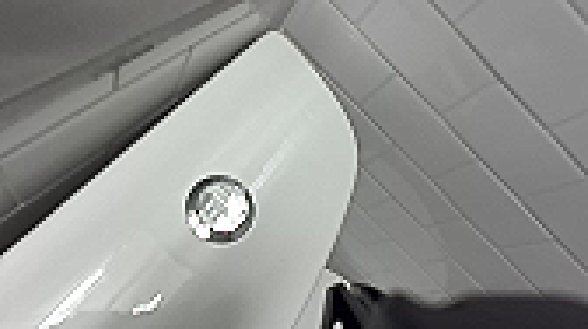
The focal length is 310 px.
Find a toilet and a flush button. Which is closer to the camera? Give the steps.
Toilet: at (183, 246), depth ~ 25.3 cm
Flush button: at (218, 201), depth ~ 28.1 cm
Depths: 25.3 < 28.1
Closer: toilet
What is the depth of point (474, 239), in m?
0.503
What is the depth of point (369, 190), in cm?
55.9
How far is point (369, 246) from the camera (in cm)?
65.8
